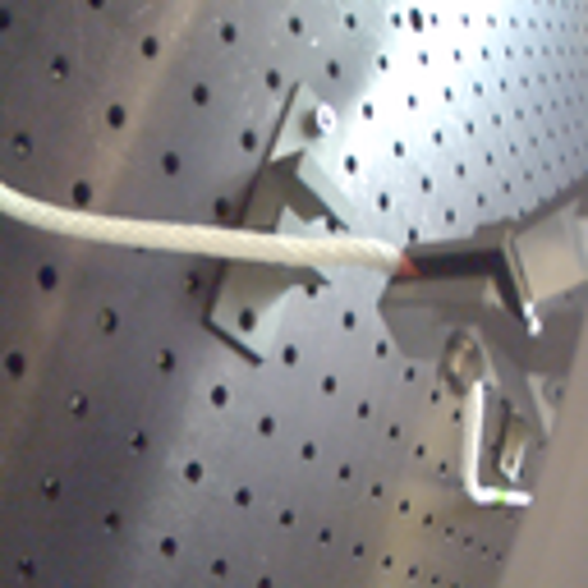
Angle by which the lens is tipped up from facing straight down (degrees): 35
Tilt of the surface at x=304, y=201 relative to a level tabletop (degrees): 87
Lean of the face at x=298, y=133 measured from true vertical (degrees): 89
